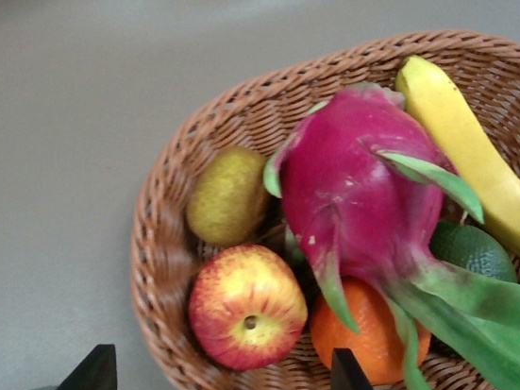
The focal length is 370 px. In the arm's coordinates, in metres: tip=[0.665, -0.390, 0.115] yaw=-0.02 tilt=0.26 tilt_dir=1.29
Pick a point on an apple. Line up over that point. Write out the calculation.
Apple: at (247, 309)
Going straight down, the gripper lands at: (224, 353)
Gap right in the image ≈ 0.014 m
Gap up in the image ≈ 0.024 m
Image right, in the arm's axes = (cos(yaw), sin(yaw)) = (cos(-0.02), sin(-0.02)) = (1.000, -0.020)
Image up, in the arm's axes = (-sin(yaw), cos(yaw)) = (0.020, 1.000)
Move = gap right × image right + gap up × image up = 0.014 × (1.000, -0.020) + 0.024 × (0.020, 1.000) = (0.014, 0.024) m
Target = tip + move = (0.665, -0.390) + (0.014, 0.024) = (0.679, -0.366) m
Distance to move = √(0.014² + 0.024²) = 0.028 m
Lined up to begin with (within 0.02 m)? 0.028 ≥ 0.02, so no
